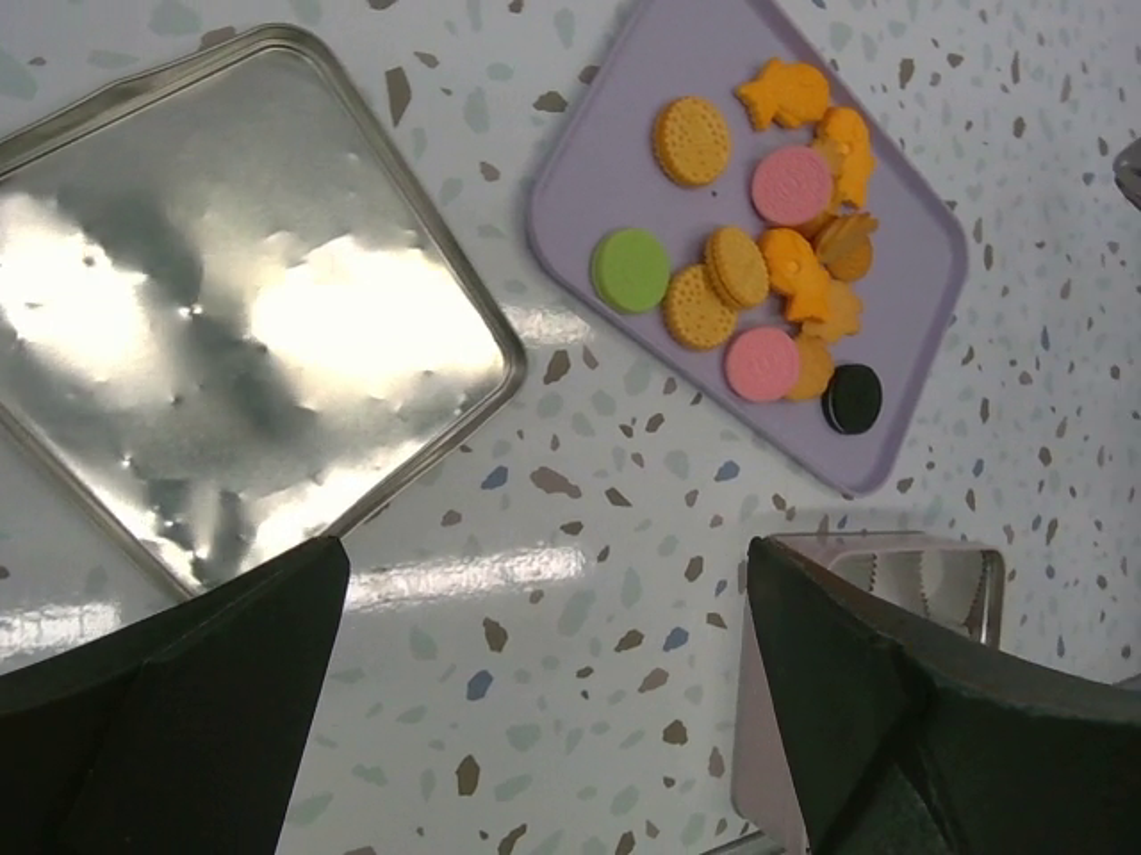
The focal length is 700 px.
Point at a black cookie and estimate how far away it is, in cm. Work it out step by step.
Position in the image: (853, 399)
Endpoints: (852, 364), (852, 433)
Size in the image = 433 - 364 = 69 px
Real size ≈ 4.5 cm
Distance = focal length * real size / size in the image = 700 * 4.5 / 69 = 45.7 cm
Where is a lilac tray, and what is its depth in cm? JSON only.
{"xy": [599, 186], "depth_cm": 36.3}
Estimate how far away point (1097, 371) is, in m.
0.624
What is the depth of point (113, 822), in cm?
7.4
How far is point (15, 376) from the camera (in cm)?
25.1
